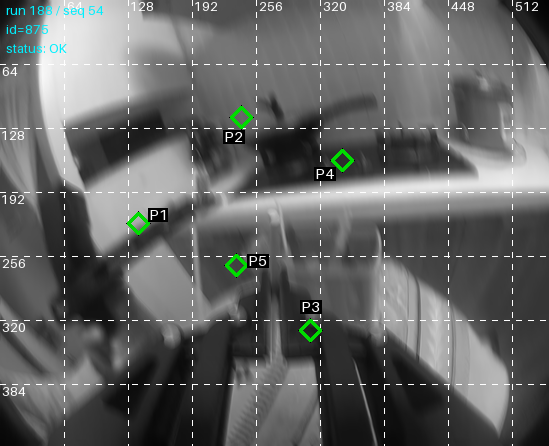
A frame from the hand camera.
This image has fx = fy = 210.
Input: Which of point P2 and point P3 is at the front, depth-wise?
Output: point P3
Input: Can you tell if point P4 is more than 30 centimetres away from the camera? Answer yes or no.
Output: yes
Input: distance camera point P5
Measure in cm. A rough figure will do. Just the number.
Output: 69
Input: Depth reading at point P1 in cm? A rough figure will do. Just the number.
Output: 68
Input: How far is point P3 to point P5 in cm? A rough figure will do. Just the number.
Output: 64
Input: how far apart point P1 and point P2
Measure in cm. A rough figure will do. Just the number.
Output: 71
